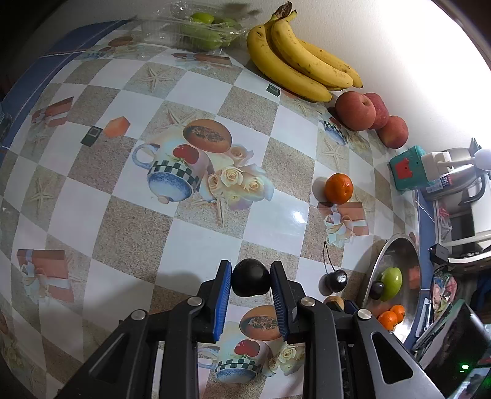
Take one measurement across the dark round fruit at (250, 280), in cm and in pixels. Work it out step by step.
Actual size ~ 2.5 cm
Edge pixels: (246, 258), (253, 296)
Apparent size = sqrt((253 - 246)**2 + (296 - 258)**2) = 39 px
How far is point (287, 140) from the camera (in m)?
0.22
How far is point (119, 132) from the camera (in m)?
0.15
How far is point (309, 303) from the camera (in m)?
0.07
